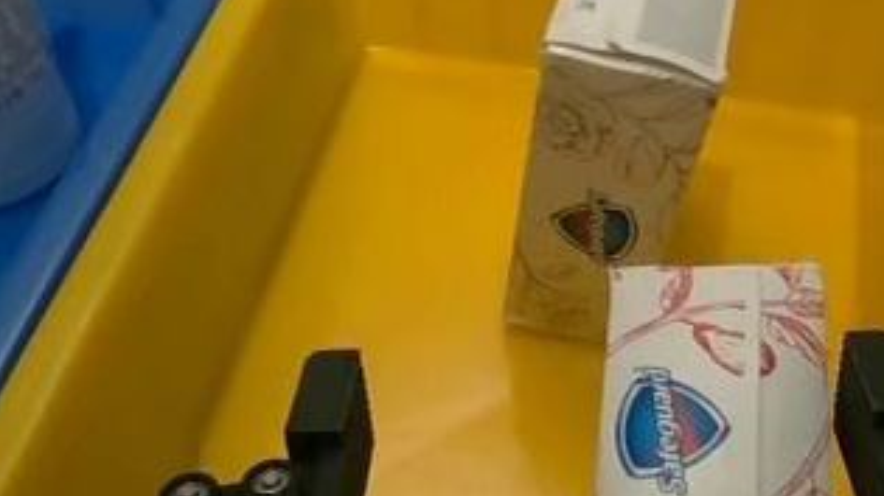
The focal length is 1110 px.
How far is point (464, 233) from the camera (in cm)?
30.3
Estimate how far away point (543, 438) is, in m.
0.269
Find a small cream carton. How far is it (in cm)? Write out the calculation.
Pixel: (644, 18)
Opposite edges: (541, 91), (705, 128)
Span in pixels = √((705 − 541)² + (128 − 91)²) = 168 px
True span ≈ 3.2 cm
Distance from the camera = focal length × true span / span in pixels = 1110 × 3.2 / 168 = 21.1 cm
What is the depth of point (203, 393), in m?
0.261
